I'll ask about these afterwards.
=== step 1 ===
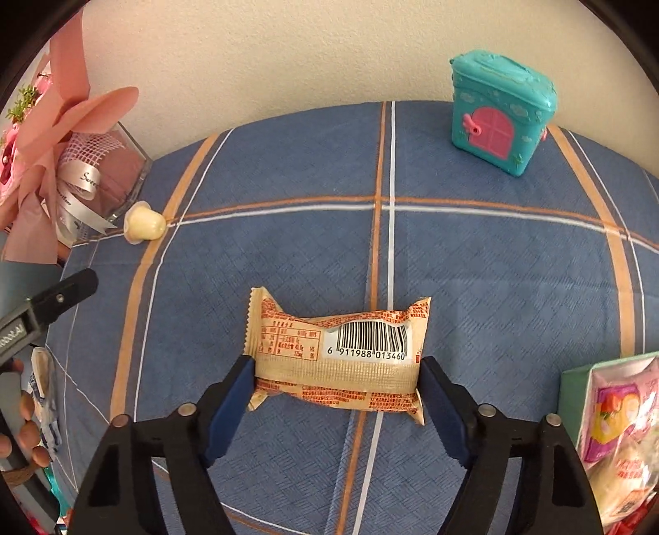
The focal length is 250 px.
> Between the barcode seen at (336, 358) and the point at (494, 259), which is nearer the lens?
the barcode seen at (336, 358)
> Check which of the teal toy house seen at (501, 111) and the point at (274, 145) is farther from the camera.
the point at (274, 145)
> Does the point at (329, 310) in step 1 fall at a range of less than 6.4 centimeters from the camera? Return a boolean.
false
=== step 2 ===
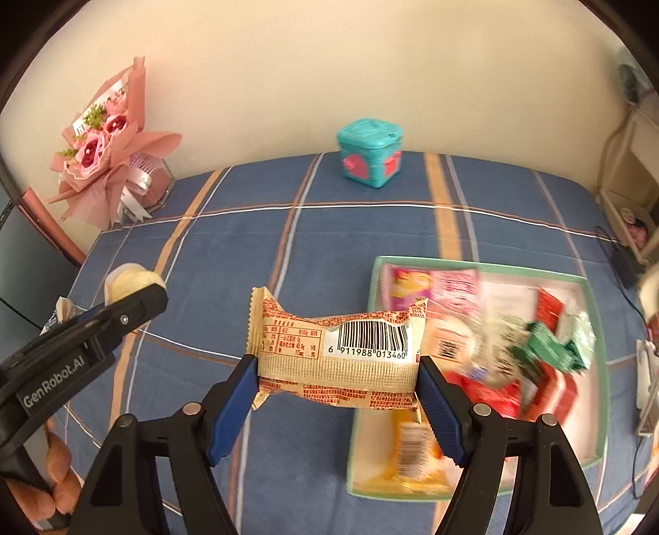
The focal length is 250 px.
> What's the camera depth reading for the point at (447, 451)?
approx. 6.7 centimeters
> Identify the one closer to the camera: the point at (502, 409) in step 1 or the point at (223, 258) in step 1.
the point at (502, 409) in step 1
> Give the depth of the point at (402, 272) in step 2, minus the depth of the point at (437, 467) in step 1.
13.6 centimeters
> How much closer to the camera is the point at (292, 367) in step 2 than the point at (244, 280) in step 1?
6.2 centimeters
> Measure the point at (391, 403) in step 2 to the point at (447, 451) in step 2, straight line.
approx. 3.9 centimeters
